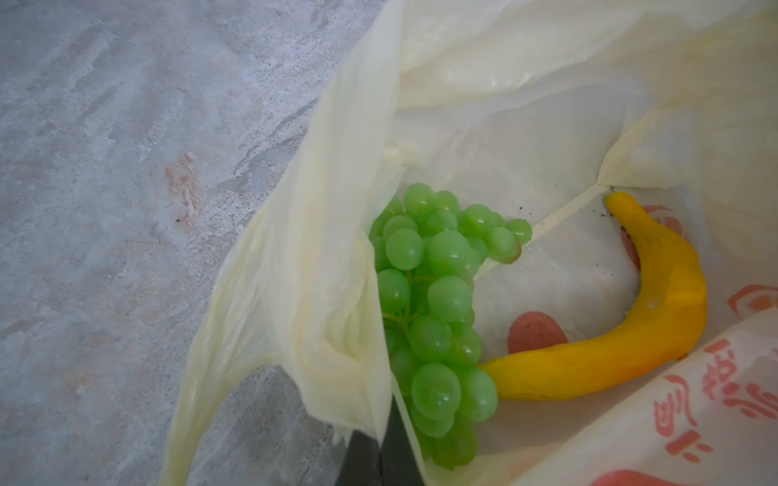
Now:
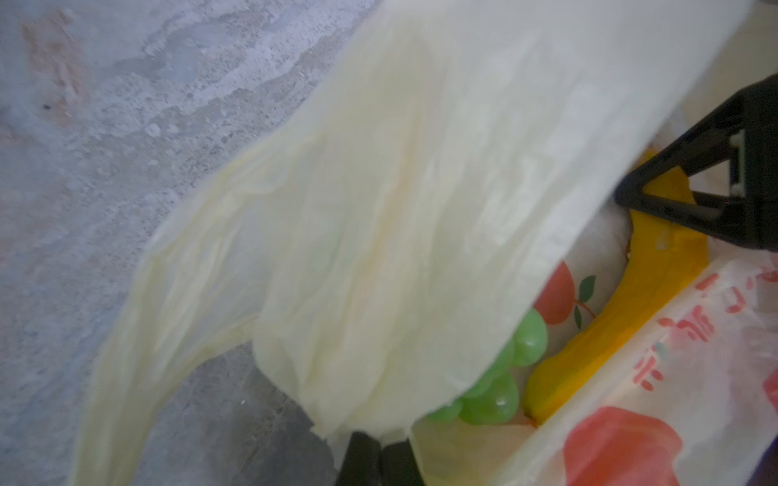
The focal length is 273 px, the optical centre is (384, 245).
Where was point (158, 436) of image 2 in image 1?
[242, 453]
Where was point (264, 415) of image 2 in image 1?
[313, 442]
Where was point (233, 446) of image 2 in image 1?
[291, 465]
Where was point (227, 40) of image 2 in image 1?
[288, 158]
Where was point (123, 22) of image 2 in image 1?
[222, 156]
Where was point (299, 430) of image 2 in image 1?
[338, 456]
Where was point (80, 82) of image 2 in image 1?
[197, 201]
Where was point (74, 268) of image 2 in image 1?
[192, 330]
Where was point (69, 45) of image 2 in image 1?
[191, 177]
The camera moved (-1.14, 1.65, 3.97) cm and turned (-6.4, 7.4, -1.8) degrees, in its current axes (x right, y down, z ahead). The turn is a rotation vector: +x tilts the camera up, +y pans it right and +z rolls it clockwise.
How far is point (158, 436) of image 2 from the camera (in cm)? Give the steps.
Same point in image 1: (242, 453)
Lens distortion: small, but non-square pixels can throw off triangulation
Depth ≈ 9.8 cm
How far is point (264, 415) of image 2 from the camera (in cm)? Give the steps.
Same point in image 1: (313, 442)
Lens distortion: small, but non-square pixels can throw off triangulation
Depth ≈ 10.7 cm
